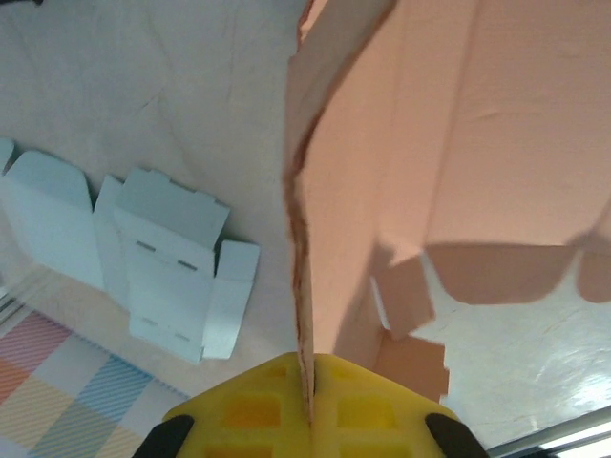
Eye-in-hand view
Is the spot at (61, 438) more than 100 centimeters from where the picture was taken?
no
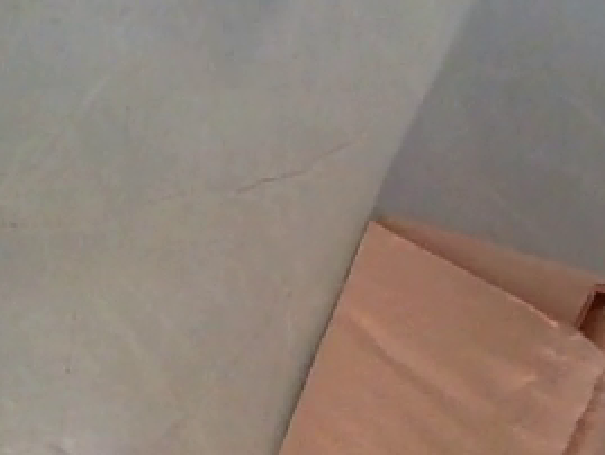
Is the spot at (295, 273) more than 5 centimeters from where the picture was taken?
yes
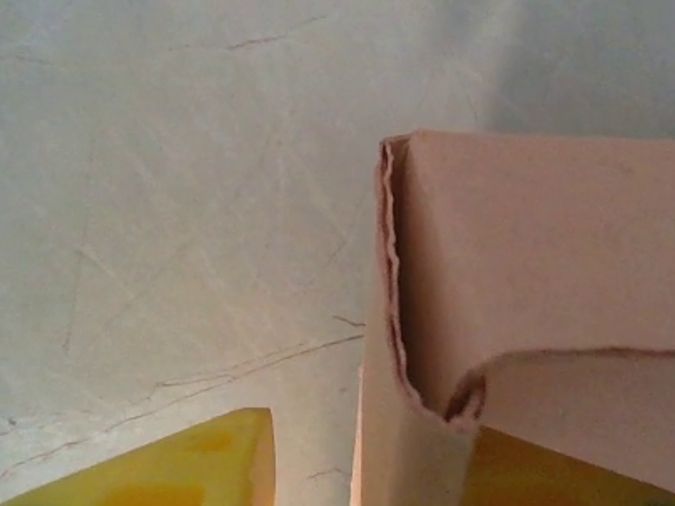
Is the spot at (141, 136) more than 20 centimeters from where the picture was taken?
no
